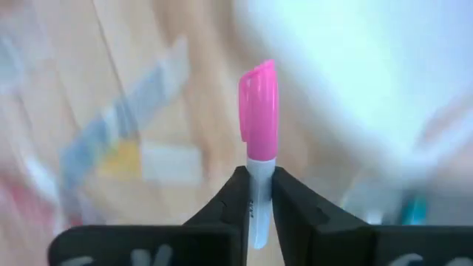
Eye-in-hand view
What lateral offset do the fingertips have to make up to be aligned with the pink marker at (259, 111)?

I'd say 0.002 meters left.

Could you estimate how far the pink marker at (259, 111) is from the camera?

Depth: 0.092 meters.

